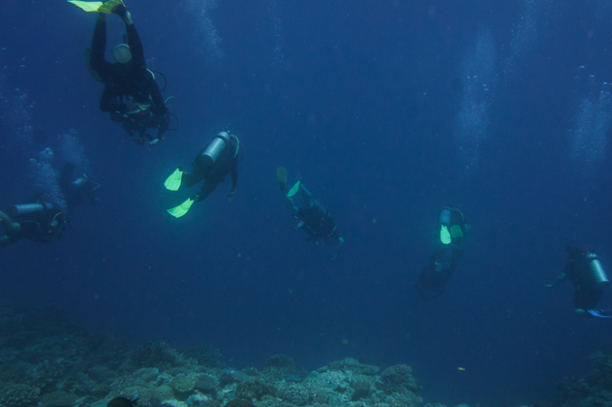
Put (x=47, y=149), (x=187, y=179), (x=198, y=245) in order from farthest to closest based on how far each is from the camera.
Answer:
(x=198, y=245), (x=47, y=149), (x=187, y=179)

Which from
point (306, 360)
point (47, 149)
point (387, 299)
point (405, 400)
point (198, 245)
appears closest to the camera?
point (405, 400)

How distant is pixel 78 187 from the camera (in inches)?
742

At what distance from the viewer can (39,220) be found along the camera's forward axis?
560 inches

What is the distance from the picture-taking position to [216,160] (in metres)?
7.34

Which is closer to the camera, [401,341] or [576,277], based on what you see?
[576,277]

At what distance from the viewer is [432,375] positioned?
127 ft

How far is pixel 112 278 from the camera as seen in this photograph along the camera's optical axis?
212ft

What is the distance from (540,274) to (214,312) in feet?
239

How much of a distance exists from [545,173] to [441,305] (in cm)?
3463

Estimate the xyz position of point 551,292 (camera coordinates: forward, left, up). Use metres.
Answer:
(67.94, -61.21, -22.02)

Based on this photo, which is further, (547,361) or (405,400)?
(547,361)

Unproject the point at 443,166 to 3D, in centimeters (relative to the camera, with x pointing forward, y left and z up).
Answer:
(6005, -2890, 757)

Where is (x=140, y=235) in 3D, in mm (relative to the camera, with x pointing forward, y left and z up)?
(64100, 31610, -6607)

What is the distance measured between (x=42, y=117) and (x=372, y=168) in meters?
54.9

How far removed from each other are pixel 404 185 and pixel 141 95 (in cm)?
6011

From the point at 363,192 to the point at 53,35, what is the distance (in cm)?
5135

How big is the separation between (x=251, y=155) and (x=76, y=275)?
4411 centimetres

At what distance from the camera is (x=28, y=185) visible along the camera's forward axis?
82674mm

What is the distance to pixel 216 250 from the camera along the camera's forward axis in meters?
65.0

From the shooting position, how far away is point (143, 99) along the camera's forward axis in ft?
24.0

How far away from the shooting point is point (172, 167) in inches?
2011

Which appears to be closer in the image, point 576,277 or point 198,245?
point 576,277
